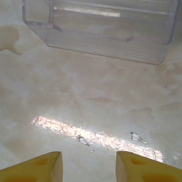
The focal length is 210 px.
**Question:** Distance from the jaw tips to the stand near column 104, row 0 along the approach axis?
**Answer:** Around 12.1 cm

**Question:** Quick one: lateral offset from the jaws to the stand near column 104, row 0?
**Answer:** Right: 1.4 cm

